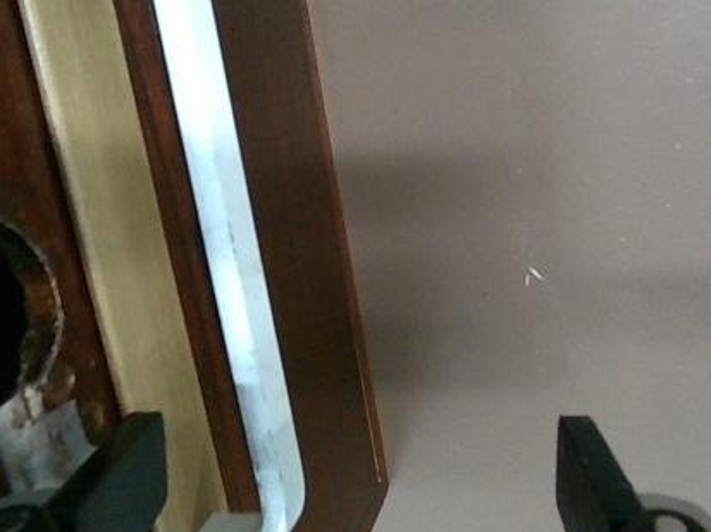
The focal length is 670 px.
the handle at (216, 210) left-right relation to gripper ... Left
